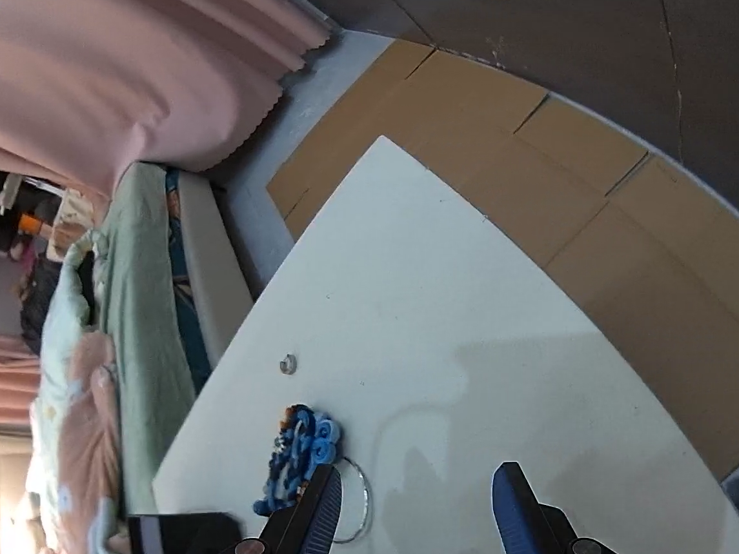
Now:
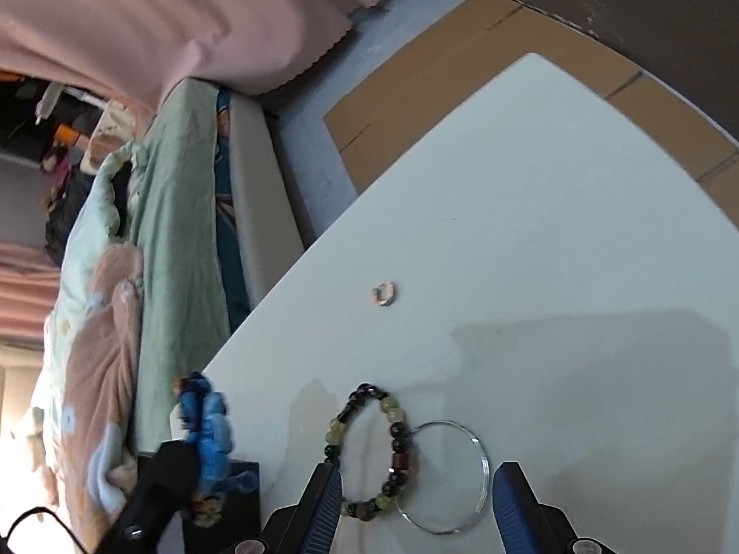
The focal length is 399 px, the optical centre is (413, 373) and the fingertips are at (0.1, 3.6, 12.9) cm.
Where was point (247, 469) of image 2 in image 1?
[217, 516]
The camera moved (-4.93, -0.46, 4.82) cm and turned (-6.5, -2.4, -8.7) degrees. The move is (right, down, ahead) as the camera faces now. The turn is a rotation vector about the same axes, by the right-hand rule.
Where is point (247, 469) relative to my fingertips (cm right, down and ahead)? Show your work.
Match in image 1: (217, 516)
Lens distortion: too large to triangulate
Estimated depth ~ 24.4 cm
Right of the camera ~ -11.0 cm
Down from the camera ~ 6.4 cm
From the fingertips = (right, down, depth) - fingertips = (-11.0, 6.4, 24.4) - (0.1, 3.6, 12.9) = (-11.1, 2.8, 11.5) cm
Between the fingers? no
